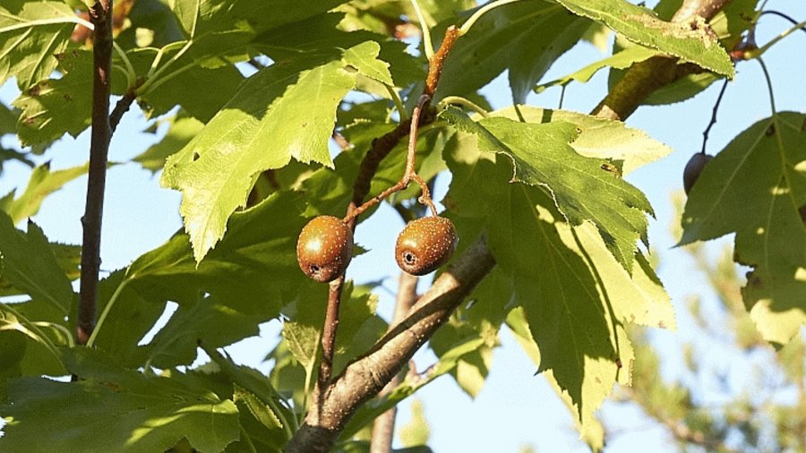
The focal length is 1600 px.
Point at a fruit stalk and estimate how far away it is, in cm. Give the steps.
Pixel: (407, 173)
Endpoints: (351, 221), (430, 97)
Apparent size = sqrt((430 - 351)^2 + (221 - 97)^2) = 147 px
True size ≈ 3.0 cm
Depth = focal length * true size / apparent size = 1600 * 3.0 / 147 = 32.7 cm
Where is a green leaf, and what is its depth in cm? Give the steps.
Pixel: (559, 279)
Endpoints: (459, 140), (626, 381)
Apparent size = sqrt((626 - 459)^2 + (381 - 140)^2) = 293 px
True size ≈ 7.0 cm
Depth = focal length * true size / apparent size = 1600 * 7.0 / 293 = 38.2 cm
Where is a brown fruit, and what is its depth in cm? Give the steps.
Pixel: (324, 248)
Endpoints: (318, 281), (331, 216)
Apparent size = sqrt((331 - 318)^2 + (281 - 216)^2) = 66 px
True size ≈ 1.4 cm
Depth = focal length * true size / apparent size = 1600 * 1.4 / 66 = 33.9 cm
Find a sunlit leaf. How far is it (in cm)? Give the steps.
Pixel: (259, 139)
Endpoints: (182, 212), (372, 42)
Apparent size = sqrt((372 - 182)^2 + (212 - 42)^2) = 255 px
True size ≈ 5.2 cm
Depth = focal length * true size / apparent size = 1600 * 5.2 / 255 = 32.6 cm
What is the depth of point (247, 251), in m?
0.375
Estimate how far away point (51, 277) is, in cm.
39.7
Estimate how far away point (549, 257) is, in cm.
38.4
